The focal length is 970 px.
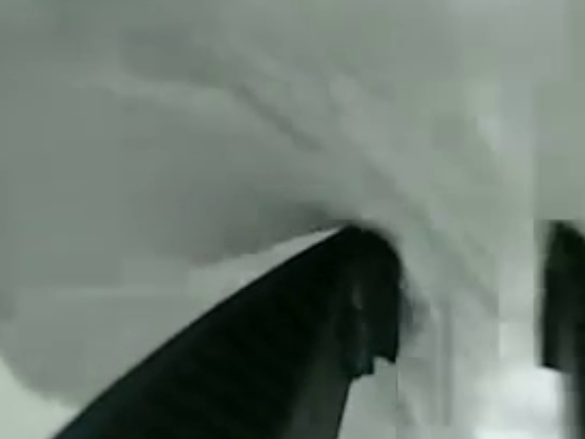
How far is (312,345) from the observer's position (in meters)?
0.111

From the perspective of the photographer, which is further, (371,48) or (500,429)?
(500,429)

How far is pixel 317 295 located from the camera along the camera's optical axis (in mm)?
120

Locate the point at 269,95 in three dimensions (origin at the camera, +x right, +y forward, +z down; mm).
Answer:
(-3, 144, -18)

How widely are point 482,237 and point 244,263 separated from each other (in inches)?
1.51

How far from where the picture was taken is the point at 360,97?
5.58 inches

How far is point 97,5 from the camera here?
140 mm

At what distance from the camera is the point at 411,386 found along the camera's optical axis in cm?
17.1

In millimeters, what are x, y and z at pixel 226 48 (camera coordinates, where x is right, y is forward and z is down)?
(-10, 141, -24)

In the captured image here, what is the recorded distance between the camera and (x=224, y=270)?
16.1cm

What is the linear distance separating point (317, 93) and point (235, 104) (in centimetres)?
1.2

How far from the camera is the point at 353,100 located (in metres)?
0.142

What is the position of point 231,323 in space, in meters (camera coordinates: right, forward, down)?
(-0.007, 0.114, 0.012)

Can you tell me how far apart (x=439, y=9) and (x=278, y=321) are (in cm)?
5.3

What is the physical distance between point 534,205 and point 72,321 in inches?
3.10

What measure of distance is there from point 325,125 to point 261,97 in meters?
0.010

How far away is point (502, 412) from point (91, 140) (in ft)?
0.269

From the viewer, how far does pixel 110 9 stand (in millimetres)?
140

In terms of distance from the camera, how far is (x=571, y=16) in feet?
0.444
